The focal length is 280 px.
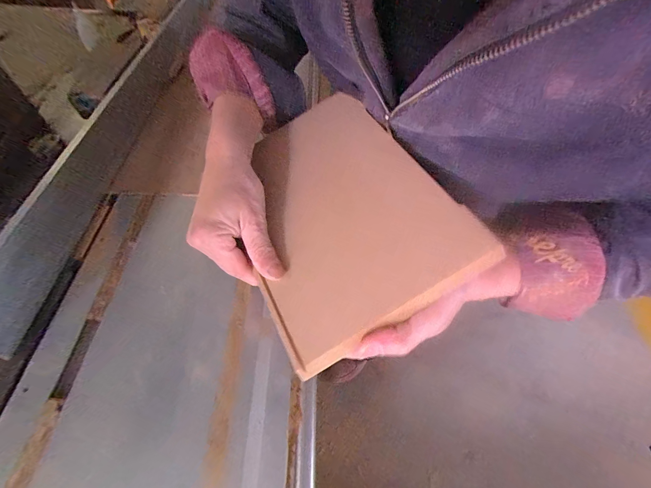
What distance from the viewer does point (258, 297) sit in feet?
1.240

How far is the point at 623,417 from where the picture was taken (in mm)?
1083

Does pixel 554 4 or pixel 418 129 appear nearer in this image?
pixel 554 4

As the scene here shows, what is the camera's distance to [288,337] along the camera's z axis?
0.816 ft

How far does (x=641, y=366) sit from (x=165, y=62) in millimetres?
1912

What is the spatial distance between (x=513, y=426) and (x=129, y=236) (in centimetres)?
140.7

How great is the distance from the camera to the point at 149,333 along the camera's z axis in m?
0.350

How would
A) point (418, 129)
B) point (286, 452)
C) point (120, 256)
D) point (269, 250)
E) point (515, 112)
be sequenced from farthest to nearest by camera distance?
point (120, 256) → point (286, 452) → point (269, 250) → point (418, 129) → point (515, 112)

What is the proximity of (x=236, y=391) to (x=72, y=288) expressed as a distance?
25.9 cm

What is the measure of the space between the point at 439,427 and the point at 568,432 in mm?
491

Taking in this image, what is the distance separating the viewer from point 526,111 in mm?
174

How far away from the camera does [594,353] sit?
119.7 centimetres

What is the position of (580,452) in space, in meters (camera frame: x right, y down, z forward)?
(0.927, 0.758, 1.036)

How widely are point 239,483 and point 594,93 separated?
40.6 cm

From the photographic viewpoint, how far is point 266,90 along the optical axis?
0.306 meters

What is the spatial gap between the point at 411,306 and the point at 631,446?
147.6cm

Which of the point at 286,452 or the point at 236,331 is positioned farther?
the point at 236,331

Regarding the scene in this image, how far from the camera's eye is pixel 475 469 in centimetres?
100.0

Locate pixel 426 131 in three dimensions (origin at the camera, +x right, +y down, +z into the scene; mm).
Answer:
(84, -93, 237)

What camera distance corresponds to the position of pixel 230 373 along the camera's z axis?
1.081 feet

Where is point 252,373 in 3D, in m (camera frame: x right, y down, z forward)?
(-0.084, 0.150, 0.330)

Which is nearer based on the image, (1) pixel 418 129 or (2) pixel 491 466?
(1) pixel 418 129

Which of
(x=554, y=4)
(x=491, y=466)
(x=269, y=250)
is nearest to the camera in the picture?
(x=554, y=4)
